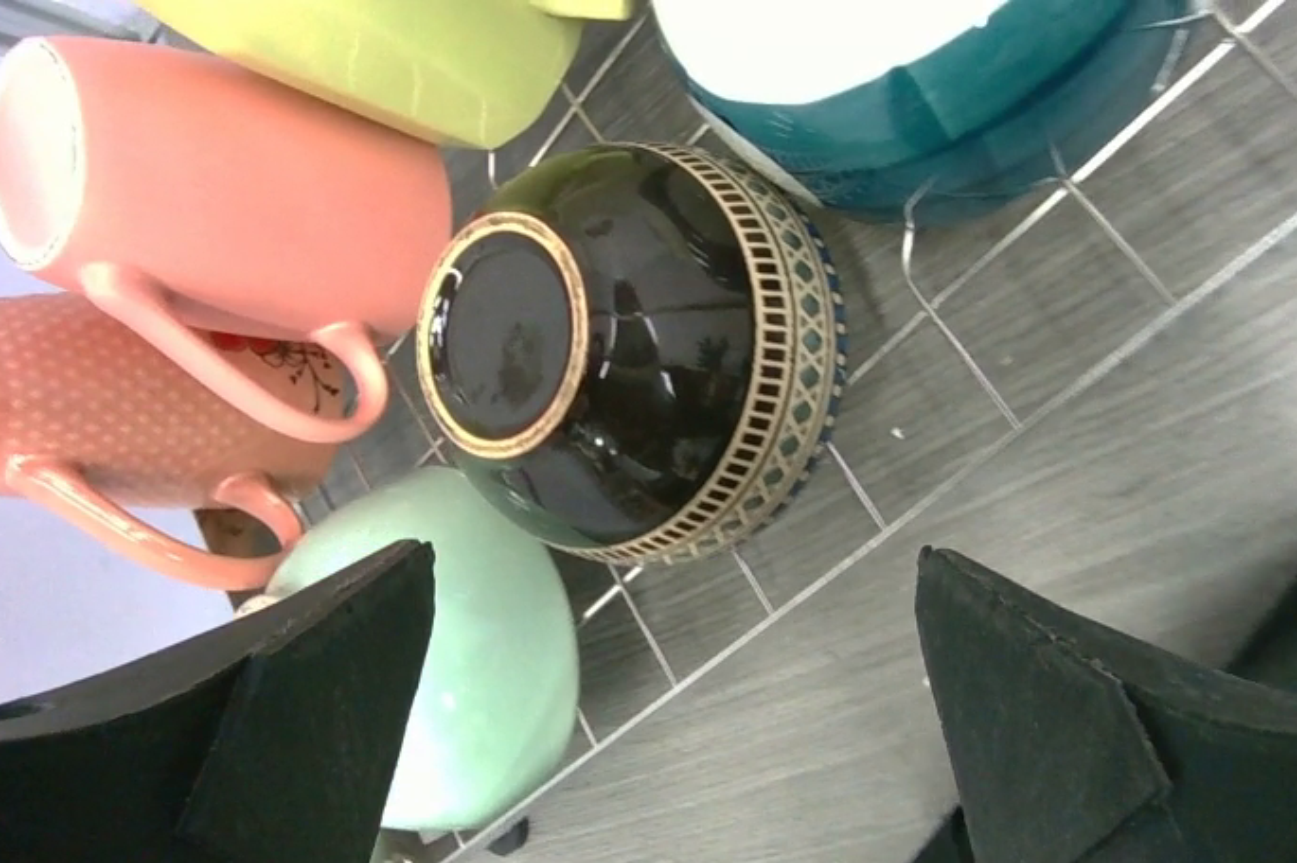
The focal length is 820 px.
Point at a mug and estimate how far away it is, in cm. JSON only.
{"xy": [199, 197], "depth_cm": 20.8}
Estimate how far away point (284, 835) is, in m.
0.093
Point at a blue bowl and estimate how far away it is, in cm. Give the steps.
Pixel: (945, 137)
Opposite edges: (701, 111), (1140, 111)
Span in the image = 1140 - 701 = 439 px
Real span ≈ 8.5 cm
Distance from the camera = focal length × real span / span in the image = 820 × 8.5 / 439 = 15.9 cm
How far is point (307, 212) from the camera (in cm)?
22.9
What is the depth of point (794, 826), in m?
0.263
